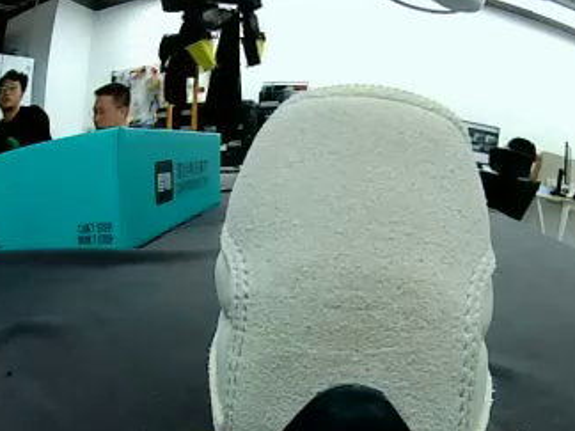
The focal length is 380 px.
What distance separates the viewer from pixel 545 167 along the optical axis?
2.812 meters

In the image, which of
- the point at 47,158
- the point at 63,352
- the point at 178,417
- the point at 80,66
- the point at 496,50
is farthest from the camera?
the point at 80,66

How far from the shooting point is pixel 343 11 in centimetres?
294.9

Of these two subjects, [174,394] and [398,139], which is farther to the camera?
[174,394]

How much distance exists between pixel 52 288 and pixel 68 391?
6.80 inches

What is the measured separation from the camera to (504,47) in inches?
108.87

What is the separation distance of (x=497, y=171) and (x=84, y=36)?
12.669 ft

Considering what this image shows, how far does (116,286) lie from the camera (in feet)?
0.974

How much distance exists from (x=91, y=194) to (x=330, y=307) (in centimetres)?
39.1

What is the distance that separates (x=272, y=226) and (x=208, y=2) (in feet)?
1.406

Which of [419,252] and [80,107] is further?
[80,107]

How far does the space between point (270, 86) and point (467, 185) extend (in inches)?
113.57

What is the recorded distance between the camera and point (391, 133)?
0.253 feet

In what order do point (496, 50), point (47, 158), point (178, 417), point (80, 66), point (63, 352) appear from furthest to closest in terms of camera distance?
point (80, 66) > point (496, 50) > point (47, 158) > point (63, 352) > point (178, 417)

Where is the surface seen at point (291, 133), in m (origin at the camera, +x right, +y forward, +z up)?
(0.001, 0.080, 0.018)

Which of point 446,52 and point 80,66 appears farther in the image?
point 80,66

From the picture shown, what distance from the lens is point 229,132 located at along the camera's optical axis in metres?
2.424

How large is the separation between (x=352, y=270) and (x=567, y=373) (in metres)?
0.192

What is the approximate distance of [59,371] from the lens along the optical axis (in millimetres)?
170

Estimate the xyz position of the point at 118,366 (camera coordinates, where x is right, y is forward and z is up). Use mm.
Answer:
(-96, 180, -77)

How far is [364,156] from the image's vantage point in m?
0.076

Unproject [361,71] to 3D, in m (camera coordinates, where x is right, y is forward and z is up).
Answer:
(0.577, 3.019, 1.257)

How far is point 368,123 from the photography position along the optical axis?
3.08 inches
